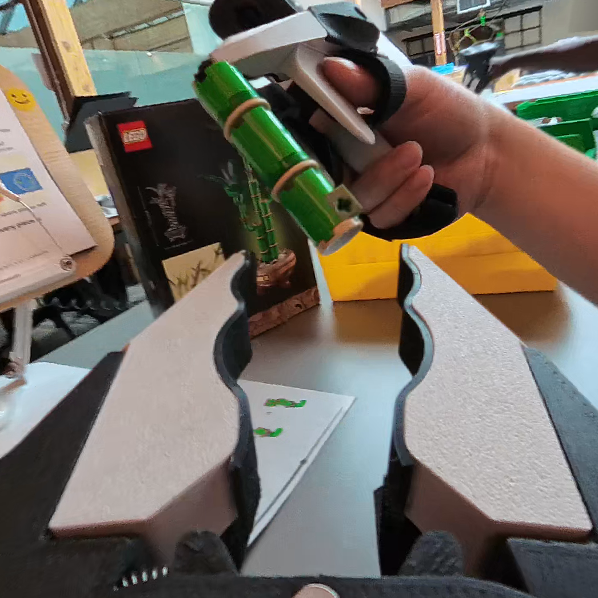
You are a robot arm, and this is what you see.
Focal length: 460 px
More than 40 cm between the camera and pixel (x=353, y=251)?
yep
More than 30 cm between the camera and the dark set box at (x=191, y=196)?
yep
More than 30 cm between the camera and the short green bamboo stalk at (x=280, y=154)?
nope
